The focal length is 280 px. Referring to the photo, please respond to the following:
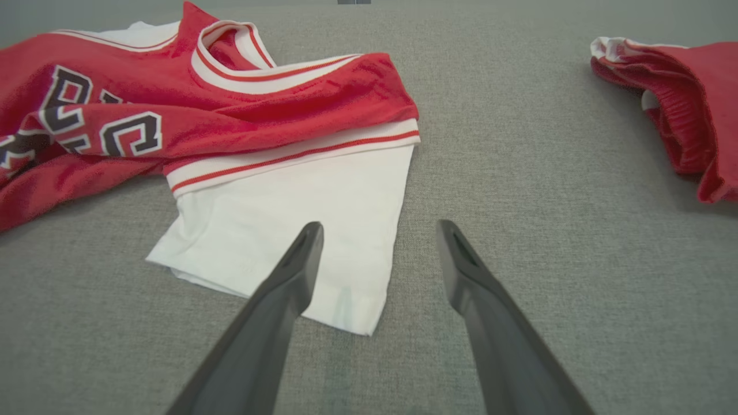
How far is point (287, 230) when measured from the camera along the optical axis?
0.161 metres

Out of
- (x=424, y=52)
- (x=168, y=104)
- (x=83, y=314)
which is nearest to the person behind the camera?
(x=83, y=314)

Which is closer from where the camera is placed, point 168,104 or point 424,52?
point 168,104

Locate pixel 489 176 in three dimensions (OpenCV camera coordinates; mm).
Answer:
(78, -18, 180)

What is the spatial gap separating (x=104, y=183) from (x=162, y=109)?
0.061 m

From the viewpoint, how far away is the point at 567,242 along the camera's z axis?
15.8 centimetres

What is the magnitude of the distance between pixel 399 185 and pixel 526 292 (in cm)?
9.0

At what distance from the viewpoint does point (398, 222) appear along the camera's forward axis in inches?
6.49

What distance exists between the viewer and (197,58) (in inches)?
7.71

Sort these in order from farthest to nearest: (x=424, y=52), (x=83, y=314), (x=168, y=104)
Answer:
(x=424, y=52)
(x=168, y=104)
(x=83, y=314)

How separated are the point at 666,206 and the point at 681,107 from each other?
0.204 feet

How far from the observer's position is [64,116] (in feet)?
0.479

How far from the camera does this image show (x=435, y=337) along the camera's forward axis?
138 millimetres

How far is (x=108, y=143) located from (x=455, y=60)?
25.6cm

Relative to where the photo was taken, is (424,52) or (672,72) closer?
(672,72)

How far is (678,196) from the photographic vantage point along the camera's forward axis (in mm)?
172

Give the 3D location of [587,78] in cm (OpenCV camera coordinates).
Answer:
(18.5, -10.7, 23.1)

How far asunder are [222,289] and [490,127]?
19.9 cm

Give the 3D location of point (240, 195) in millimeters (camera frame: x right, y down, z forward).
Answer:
(-77, -6, 172)

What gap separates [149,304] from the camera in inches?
5.83

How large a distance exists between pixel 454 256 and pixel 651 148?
8.23 inches

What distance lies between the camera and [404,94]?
0.179 m

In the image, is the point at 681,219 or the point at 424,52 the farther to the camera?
the point at 424,52
